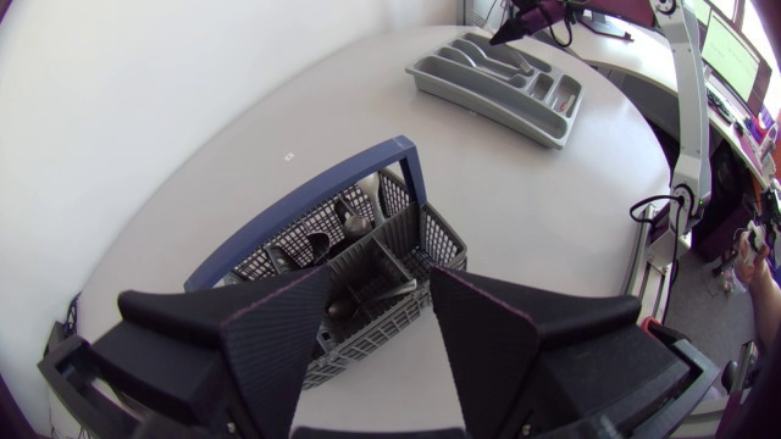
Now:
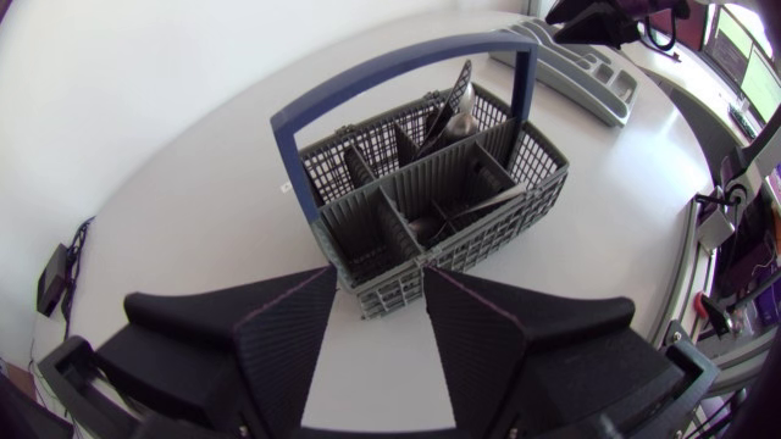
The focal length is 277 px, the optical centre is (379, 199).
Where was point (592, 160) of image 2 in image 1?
[526, 194]
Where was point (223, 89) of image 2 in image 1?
[171, 162]
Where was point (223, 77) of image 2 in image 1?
[168, 150]
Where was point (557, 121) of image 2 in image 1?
[489, 156]
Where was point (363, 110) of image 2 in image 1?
[293, 177]
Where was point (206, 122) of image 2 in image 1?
[161, 197]
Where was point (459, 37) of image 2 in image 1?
[315, 179]
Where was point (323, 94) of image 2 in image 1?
[209, 270]
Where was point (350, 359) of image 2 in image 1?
[307, 413]
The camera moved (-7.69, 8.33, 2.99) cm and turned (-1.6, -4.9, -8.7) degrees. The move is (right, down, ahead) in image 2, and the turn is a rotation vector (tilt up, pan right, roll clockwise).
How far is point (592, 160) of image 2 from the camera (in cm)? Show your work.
Match in image 1: (526, 194)
Lens distortion: too large to triangulate
Depth ≈ 34.3 cm
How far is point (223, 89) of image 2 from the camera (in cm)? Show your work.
Match in image 1: (171, 162)
Lens distortion: too large to triangulate
Depth ≈ 56.2 cm
